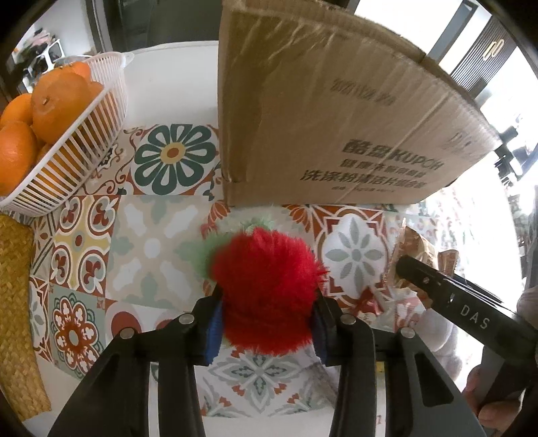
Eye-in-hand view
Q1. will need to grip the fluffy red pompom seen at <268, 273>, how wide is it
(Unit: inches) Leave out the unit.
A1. 1.9

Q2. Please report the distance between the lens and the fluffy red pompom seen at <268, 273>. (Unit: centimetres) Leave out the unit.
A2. 9.1

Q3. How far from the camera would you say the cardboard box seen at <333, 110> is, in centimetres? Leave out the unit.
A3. 7.8

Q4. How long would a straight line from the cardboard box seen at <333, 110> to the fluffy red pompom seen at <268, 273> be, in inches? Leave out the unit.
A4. 3.1

